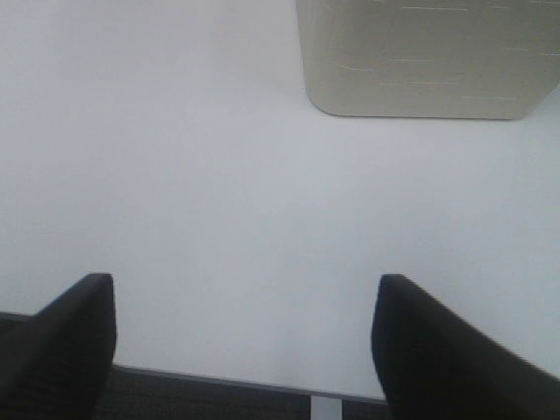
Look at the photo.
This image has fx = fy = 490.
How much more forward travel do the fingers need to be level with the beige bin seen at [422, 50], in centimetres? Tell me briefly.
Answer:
29 cm from the fingertips.
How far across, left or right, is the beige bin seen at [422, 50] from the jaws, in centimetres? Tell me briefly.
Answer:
14 cm right, approximately.
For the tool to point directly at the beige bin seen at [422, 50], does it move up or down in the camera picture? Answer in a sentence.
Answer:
I'd say up.
